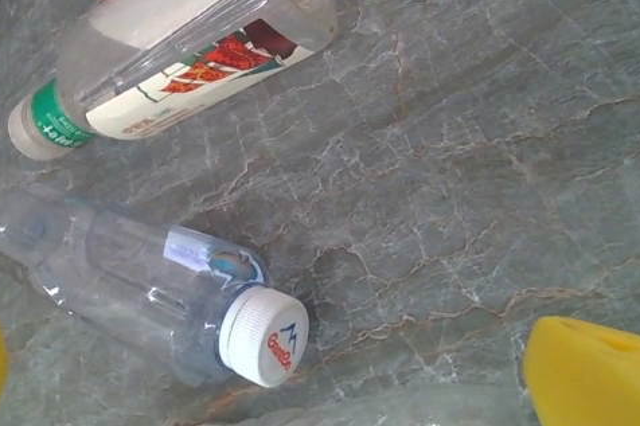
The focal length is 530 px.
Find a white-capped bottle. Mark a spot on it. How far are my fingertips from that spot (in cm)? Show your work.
Where the fingertips would meet: at (265, 340), depth ≈ 9.3 cm
White-capped bottle: at (151, 290), depth ≈ 19.6 cm
Forward = object depth - fingertip depth = 19.6 - 9.3 = 10.3 cm
Right of the fingertips ≈ -4.2 cm
Down from the fingertips ≈ 2.0 cm
Total distance = √(forward² + right² + down²) = √(10.3² + (-4.2)² + 2.0²) = 11.3 cm
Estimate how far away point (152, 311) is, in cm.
19.2
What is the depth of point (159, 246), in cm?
21.2
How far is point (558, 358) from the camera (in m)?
0.084
